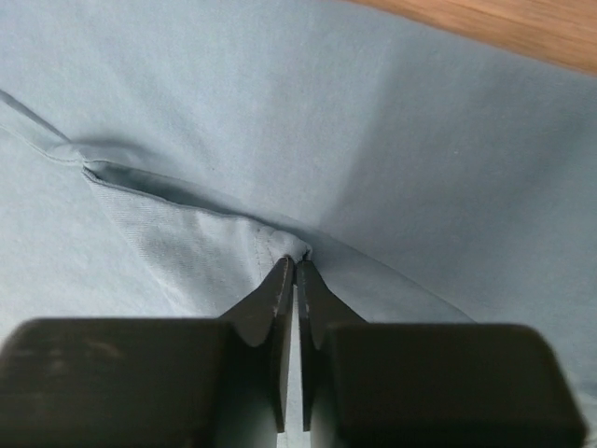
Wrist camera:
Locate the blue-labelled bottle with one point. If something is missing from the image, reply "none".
none
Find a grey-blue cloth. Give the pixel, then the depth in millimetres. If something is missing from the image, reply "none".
233,243, 162 millimeters
